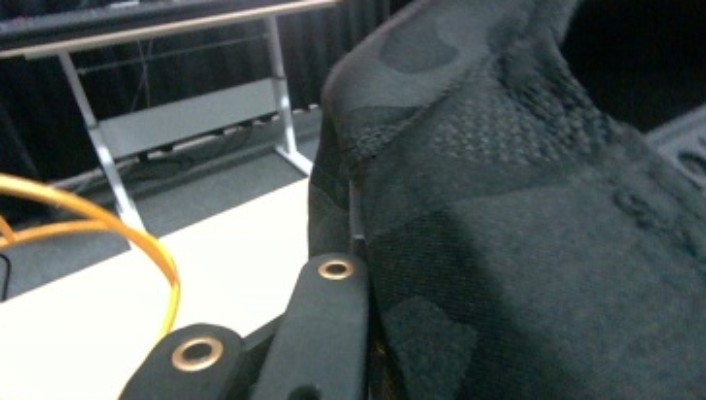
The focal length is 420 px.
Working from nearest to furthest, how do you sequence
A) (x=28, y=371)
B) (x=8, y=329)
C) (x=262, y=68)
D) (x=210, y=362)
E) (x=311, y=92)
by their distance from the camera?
1. (x=210, y=362)
2. (x=28, y=371)
3. (x=8, y=329)
4. (x=262, y=68)
5. (x=311, y=92)

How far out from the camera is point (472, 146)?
0.073 metres

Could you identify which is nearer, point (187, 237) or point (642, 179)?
point (642, 179)

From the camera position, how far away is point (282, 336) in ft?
0.206

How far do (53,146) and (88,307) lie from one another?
185.4 cm

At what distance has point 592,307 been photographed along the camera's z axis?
0.056 metres

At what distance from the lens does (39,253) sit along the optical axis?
1546 mm

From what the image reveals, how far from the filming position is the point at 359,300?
0.072 m

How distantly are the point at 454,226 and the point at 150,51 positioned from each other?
2071 mm

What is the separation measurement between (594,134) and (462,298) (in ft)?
0.112

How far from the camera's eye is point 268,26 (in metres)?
1.733

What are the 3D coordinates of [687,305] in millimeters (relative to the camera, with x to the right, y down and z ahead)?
(43, 14, 55)

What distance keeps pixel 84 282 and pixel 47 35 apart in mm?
699

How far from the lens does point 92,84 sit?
5.723 feet

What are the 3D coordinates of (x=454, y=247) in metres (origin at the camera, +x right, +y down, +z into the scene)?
(0.016, 0.007, 0.066)

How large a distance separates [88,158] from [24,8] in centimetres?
80.6

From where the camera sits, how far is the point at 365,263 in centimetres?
8.3

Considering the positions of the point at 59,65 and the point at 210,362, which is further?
the point at 59,65

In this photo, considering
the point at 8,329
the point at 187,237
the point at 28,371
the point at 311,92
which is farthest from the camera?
the point at 311,92

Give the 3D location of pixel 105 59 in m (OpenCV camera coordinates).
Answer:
(-1.044, -0.594, 1.742)

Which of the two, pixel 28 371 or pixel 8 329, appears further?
pixel 8 329

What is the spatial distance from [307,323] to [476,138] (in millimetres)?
42

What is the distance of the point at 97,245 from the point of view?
61.44 inches
